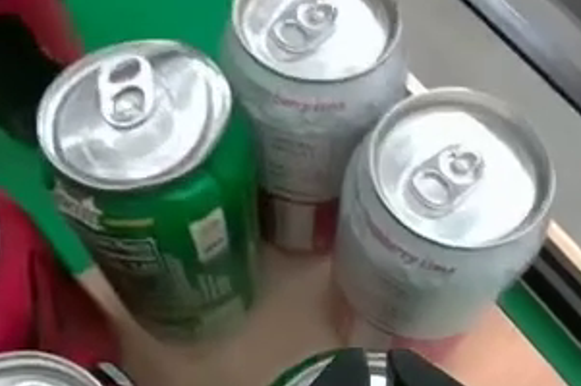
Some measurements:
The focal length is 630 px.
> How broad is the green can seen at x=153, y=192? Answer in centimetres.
About 5.7 cm
